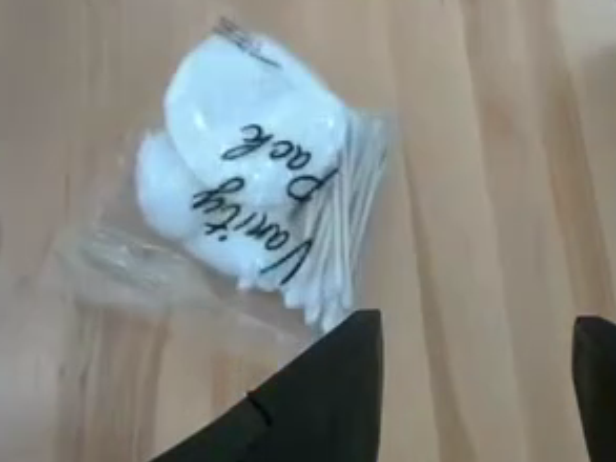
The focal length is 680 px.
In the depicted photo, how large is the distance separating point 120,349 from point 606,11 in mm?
343

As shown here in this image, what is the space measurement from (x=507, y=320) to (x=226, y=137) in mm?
147

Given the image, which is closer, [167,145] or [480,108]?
[167,145]

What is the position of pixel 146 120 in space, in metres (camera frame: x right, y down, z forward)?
(-0.052, -0.036, 0.233)

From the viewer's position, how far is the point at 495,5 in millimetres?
339

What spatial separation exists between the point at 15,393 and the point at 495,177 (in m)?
0.208

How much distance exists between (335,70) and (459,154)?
67 millimetres

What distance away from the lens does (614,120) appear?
36.6 centimetres

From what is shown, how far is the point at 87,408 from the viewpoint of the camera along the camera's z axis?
203 millimetres

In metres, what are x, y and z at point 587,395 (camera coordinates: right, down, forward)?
(0.041, 0.024, 0.094)

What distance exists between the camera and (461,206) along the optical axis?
29.1 cm

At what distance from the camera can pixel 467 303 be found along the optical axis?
279mm

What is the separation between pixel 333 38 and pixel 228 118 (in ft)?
0.261

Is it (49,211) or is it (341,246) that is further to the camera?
(341,246)

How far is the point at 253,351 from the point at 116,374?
4.3 centimetres

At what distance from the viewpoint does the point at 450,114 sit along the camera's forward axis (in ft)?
0.993

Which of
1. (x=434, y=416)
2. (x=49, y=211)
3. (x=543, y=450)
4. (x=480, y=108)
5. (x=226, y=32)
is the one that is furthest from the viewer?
(x=480, y=108)

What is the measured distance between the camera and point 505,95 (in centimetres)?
32.4

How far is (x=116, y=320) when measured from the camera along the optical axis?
213 millimetres

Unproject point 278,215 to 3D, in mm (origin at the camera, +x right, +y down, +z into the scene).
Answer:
(-8, -5, 225)

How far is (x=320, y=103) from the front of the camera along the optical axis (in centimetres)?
24.0

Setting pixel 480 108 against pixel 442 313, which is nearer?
pixel 442 313

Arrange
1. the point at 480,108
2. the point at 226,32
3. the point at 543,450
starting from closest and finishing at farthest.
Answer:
the point at 226,32
the point at 543,450
the point at 480,108
